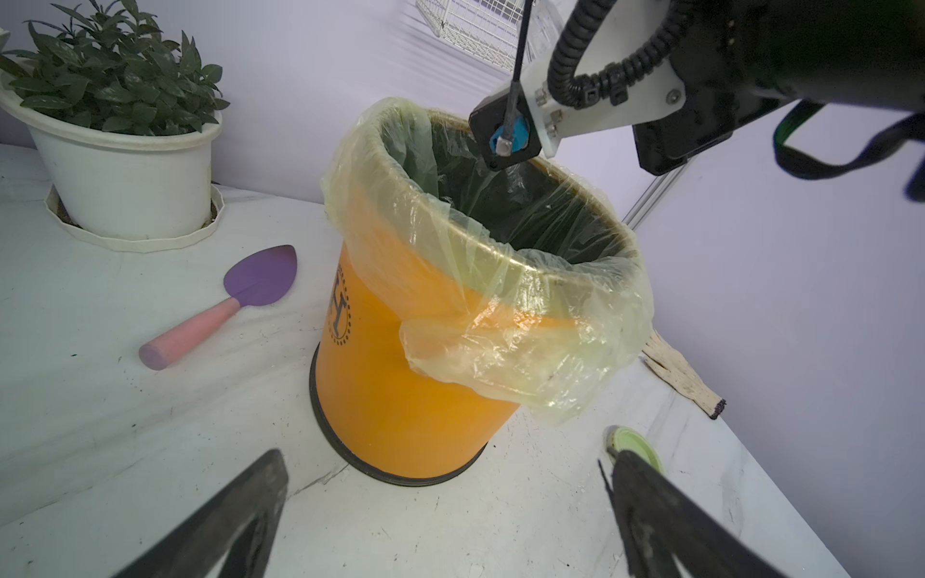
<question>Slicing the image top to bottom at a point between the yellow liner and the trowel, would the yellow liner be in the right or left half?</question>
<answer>Right</answer>
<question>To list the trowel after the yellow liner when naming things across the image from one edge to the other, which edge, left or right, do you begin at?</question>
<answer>Right</answer>
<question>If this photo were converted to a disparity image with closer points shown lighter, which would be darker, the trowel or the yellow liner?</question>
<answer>The trowel</answer>
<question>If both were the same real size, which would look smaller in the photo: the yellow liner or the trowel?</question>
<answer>The trowel</answer>
